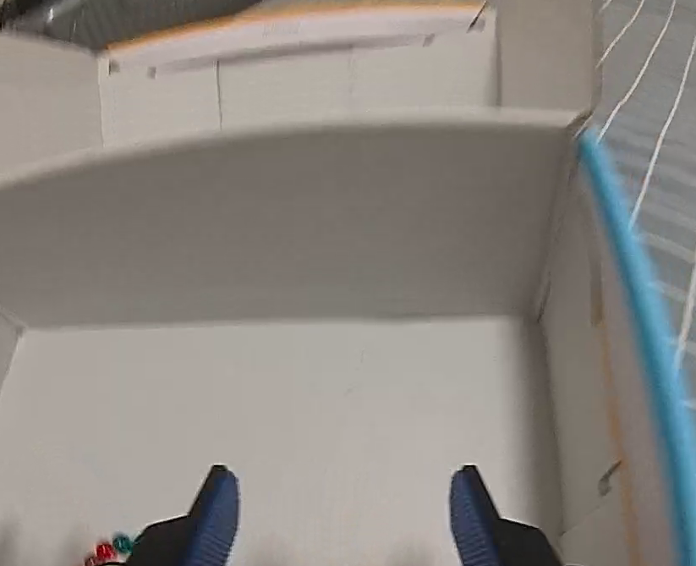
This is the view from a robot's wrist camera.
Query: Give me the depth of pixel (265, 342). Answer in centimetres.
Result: about 27.0 centimetres
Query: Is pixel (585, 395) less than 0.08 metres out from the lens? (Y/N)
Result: N
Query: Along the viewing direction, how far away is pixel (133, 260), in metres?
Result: about 0.245 metres
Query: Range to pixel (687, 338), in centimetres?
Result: about 24.3 centimetres
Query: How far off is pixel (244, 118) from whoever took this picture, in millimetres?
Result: about 407 millimetres
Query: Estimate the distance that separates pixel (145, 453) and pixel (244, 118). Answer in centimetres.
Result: about 27.9 centimetres
